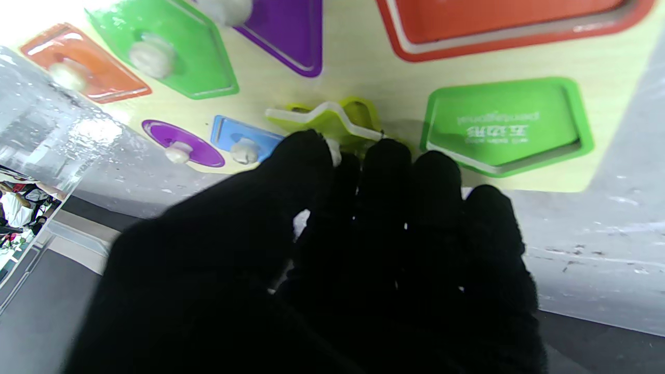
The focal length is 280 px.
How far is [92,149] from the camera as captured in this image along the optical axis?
25.7cm

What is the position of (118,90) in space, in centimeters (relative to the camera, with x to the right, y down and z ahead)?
(-10.6, -4.5, 13.7)

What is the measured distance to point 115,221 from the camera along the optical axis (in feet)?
2.19

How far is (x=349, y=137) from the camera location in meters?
0.11

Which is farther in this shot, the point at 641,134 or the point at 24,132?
the point at 24,132

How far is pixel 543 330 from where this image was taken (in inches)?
12.67

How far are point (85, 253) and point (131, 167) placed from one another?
536 millimetres

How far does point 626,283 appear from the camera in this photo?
18.6cm

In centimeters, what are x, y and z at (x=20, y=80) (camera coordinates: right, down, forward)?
(-19.7, -6.4, 17.2)

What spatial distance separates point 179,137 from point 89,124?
9.9 cm

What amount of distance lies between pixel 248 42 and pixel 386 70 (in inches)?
1.70

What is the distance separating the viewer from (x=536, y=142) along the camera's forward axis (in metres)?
0.09

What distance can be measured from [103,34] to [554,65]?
0.14 metres

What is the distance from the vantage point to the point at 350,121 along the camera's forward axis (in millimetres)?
105

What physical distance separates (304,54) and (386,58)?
2.5cm

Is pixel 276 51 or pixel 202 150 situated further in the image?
pixel 202 150

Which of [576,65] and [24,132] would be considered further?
[24,132]

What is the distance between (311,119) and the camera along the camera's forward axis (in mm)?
105

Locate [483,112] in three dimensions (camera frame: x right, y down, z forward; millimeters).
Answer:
(45, -21, 85)

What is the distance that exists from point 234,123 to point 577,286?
27.4 cm

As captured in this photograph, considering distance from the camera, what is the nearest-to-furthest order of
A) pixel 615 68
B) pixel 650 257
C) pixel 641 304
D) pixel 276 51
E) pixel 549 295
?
1. pixel 615 68
2. pixel 276 51
3. pixel 650 257
4. pixel 641 304
5. pixel 549 295

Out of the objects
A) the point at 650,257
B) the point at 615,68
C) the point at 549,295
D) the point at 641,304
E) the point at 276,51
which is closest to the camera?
the point at 615,68

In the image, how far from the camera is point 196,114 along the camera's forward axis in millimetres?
135
